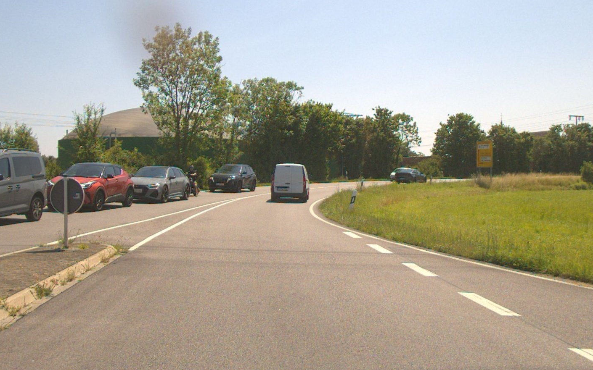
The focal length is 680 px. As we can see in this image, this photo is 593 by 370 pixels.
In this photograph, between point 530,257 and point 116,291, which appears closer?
point 116,291

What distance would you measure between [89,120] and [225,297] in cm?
2825

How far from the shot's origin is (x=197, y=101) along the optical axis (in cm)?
4537

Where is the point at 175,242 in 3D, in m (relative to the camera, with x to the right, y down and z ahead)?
(-2.50, 1.12, 13.95)

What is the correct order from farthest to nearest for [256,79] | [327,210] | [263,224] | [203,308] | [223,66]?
1. [256,79]
2. [223,66]
3. [327,210]
4. [263,224]
5. [203,308]

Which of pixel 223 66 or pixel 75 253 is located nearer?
pixel 75 253

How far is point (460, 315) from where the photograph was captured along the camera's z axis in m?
7.61

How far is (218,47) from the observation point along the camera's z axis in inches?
1870

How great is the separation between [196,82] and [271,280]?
3833cm

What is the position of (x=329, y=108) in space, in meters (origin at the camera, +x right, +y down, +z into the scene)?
(3.33, -7.34, 68.24)

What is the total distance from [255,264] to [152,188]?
17030 millimetres

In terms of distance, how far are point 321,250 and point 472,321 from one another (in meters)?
6.54

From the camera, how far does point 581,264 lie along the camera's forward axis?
36.3 feet

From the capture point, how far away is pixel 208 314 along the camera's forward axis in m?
7.39

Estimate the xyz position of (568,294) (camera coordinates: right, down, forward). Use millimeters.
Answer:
(3671, 1404, 9317)

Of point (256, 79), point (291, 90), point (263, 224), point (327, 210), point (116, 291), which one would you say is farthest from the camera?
point (291, 90)

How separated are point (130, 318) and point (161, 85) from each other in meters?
40.6

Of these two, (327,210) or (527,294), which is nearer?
(527,294)

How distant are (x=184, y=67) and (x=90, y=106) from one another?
440 inches

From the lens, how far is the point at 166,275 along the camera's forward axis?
9.69 meters

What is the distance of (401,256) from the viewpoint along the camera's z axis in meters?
13.0

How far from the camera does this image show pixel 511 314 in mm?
7728

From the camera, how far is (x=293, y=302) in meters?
8.06
